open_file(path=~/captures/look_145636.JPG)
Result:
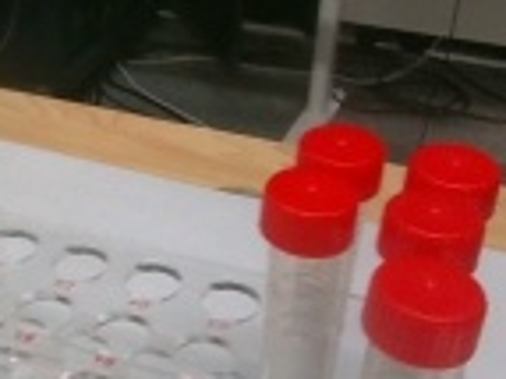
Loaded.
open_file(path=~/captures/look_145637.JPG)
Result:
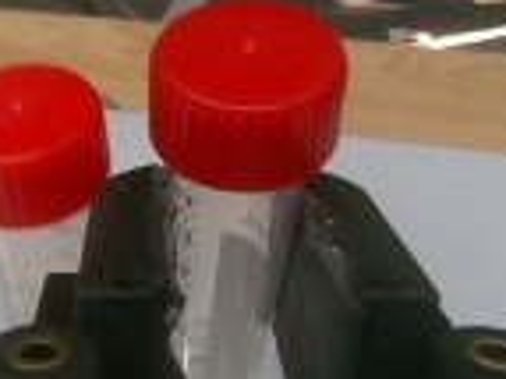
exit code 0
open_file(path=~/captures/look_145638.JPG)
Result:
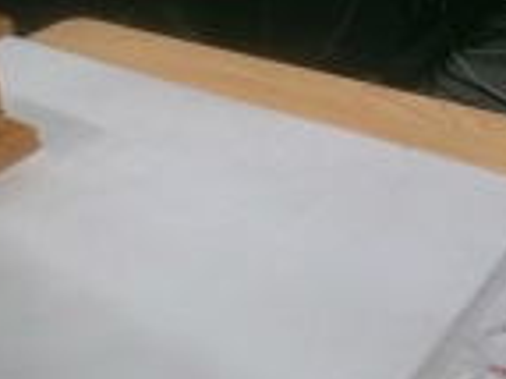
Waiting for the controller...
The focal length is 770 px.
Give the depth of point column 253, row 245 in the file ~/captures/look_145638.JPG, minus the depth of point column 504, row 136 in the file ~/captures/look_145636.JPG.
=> -1.44 metres
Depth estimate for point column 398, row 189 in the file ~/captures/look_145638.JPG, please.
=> about 0.41 metres
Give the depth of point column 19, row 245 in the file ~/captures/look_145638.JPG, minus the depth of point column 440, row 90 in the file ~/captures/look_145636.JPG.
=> -1.62 metres
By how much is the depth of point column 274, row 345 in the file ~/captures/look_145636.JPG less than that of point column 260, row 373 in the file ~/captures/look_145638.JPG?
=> 0.12 metres
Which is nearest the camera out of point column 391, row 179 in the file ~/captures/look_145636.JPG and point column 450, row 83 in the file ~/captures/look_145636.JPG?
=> point column 391, row 179 in the file ~/captures/look_145636.JPG
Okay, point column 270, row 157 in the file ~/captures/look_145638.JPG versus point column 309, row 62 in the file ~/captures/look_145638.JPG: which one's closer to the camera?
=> point column 270, row 157 in the file ~/captures/look_145638.JPG
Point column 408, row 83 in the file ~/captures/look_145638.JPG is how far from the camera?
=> about 1.81 metres
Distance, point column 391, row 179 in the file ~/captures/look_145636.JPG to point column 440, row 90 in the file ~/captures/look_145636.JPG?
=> about 1.61 metres
